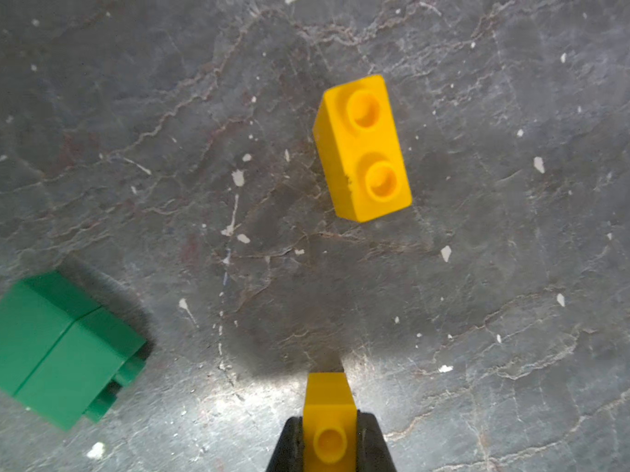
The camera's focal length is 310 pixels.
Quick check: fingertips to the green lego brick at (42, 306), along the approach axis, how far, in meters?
0.017 meters
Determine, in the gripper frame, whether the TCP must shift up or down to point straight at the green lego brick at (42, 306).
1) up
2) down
1
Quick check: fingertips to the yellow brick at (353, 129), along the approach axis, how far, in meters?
0.017 meters
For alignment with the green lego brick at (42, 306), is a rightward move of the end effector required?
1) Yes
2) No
2
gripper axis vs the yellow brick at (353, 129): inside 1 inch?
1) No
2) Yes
1
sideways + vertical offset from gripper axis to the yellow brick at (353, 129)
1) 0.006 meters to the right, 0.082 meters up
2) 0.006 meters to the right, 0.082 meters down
1
